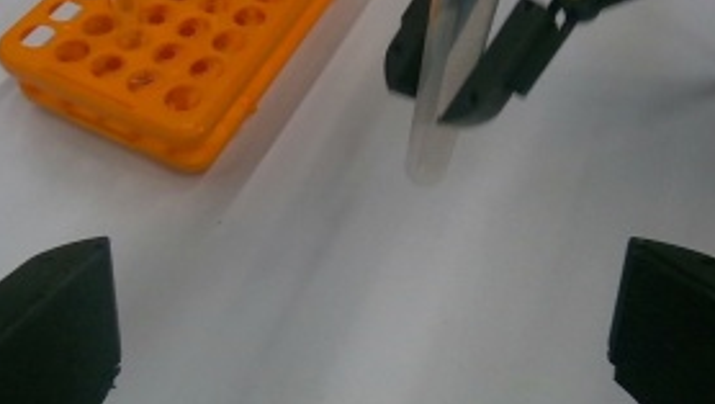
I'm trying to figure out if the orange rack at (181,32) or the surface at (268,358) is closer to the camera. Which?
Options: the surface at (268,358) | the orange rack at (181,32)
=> the surface at (268,358)
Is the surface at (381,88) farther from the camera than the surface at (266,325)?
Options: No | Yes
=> Yes
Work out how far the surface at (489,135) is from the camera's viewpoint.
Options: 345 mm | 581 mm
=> 345 mm
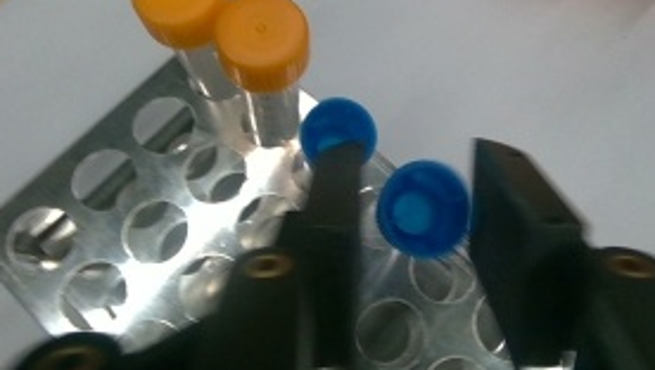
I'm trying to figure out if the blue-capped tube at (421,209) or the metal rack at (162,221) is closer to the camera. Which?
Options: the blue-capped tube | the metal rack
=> the blue-capped tube
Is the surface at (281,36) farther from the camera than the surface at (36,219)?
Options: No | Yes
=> No
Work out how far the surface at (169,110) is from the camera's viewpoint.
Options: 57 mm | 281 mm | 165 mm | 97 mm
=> 165 mm
